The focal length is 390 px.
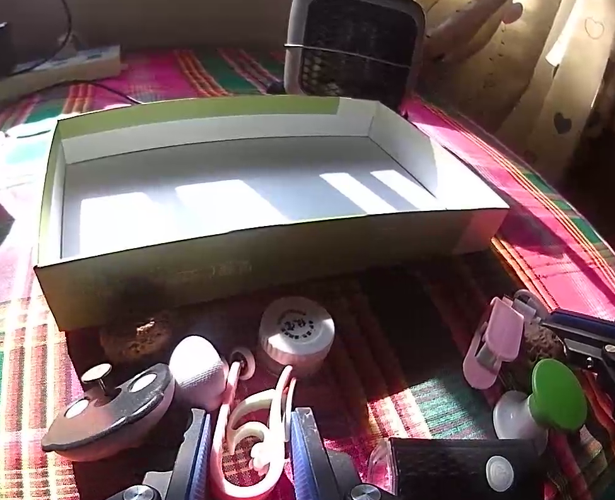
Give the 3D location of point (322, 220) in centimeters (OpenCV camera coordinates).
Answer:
(0.6, -1.1, 15.2)

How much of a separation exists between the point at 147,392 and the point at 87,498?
43 millimetres

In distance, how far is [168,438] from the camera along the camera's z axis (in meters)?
0.108

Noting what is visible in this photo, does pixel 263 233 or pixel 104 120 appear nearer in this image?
pixel 263 233

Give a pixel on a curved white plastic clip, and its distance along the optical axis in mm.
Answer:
[252, 448], 105 mm

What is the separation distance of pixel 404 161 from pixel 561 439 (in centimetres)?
21.6

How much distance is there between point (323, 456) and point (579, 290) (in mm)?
256

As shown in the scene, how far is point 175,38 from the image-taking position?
52.5 centimetres

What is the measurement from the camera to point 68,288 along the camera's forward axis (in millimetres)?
121

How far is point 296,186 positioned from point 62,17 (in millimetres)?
509

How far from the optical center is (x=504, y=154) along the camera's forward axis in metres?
0.411

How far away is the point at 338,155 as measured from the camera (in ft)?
0.925

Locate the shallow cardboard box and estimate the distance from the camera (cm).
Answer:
(267, 258), 15.5 cm

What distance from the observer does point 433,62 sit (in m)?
0.599

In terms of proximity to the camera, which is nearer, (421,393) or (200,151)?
(421,393)

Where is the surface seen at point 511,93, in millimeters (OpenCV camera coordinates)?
(427, -338, 686)

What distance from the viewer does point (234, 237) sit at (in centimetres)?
14.1

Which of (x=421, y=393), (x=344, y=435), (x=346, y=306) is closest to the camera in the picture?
(x=344, y=435)

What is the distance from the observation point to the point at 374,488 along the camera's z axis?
7.3 centimetres
